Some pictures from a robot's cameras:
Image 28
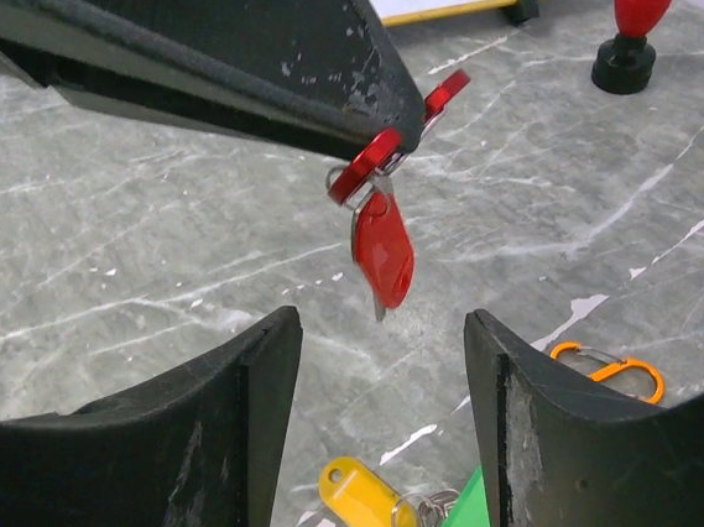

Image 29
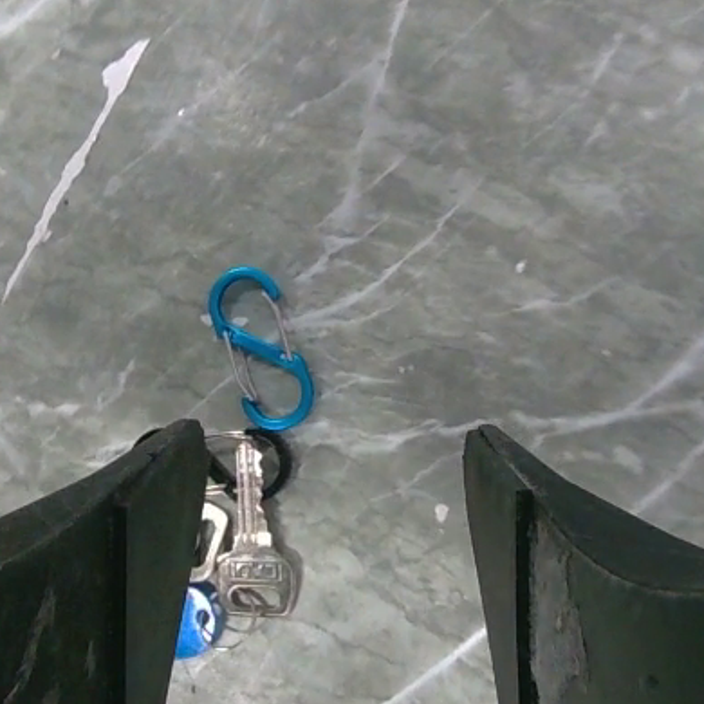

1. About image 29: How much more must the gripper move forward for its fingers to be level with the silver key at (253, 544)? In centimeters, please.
Roughly 0.8 centimetres.
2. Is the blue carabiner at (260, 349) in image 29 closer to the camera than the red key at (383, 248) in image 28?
No.
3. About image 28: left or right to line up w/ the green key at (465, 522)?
Right.
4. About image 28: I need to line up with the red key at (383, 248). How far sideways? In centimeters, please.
Left: 0.1 centimetres.
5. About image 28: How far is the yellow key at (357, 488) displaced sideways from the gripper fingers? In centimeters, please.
Left: 1.6 centimetres.
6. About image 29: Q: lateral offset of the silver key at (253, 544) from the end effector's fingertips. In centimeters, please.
Left: 2.9 centimetres.
